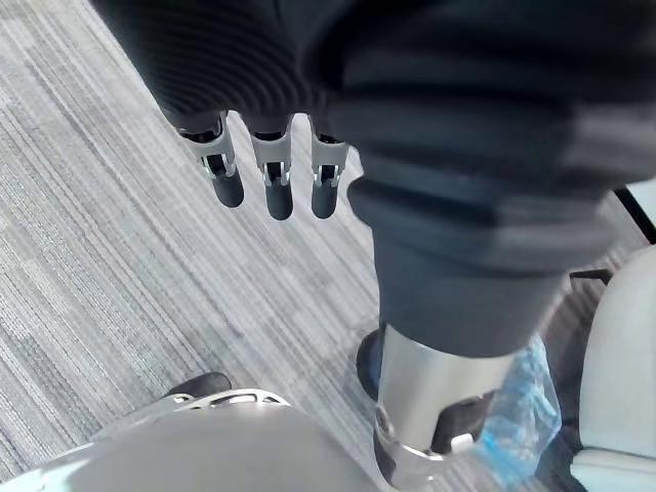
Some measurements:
- range to pixel (383, 367) (inches): 3.7
- closer to viewer pixel (74, 276) vs pixel (296, 81): pixel (296, 81)
- 3D dist pixel (74, 276) to pixel (446, 408) (inches): 24.6
- farther one between pixel (185, 341) and pixel (476, 468): pixel (476, 468)
- viewer distance to pixel (446, 408) (inches): 3.5
- depth of pixel (192, 201) (inches): 24.9
- measured distance pixel (296, 81) to pixel (192, 201) (inches): 25.2
- d(pixel (476, 468), pixel (185, 341)) (inches): 27.7
